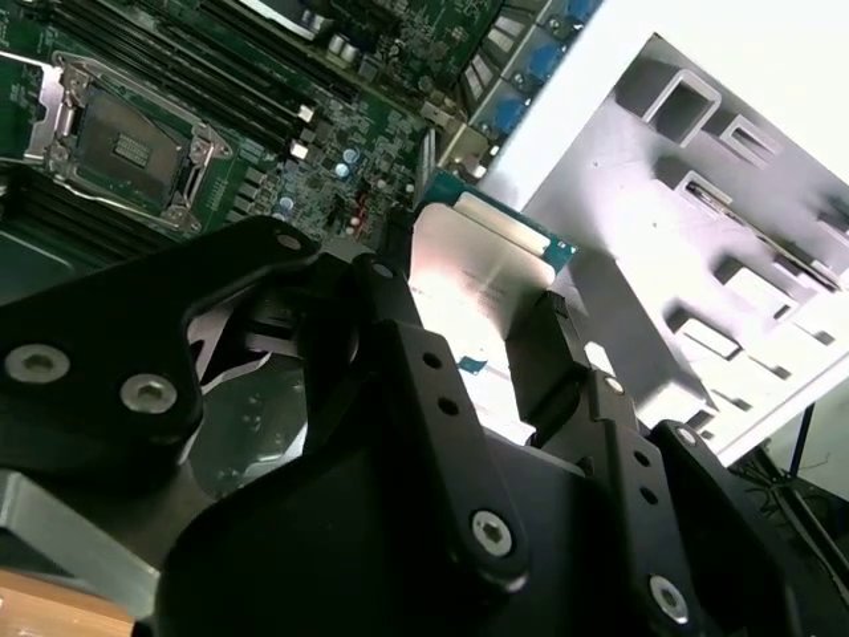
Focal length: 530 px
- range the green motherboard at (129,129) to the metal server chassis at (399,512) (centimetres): 31
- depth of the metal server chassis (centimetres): 7
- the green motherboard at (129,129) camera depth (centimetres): 30
